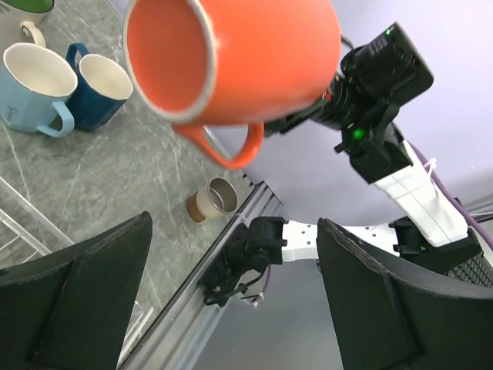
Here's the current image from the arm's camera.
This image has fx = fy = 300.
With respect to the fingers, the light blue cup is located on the left.
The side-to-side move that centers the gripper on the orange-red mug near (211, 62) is 8 mm to the left.
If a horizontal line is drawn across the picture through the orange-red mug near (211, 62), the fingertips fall below it.
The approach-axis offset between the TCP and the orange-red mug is 31 mm.
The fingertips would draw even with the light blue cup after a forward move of 284 mm.
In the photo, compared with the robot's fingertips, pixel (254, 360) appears lower.
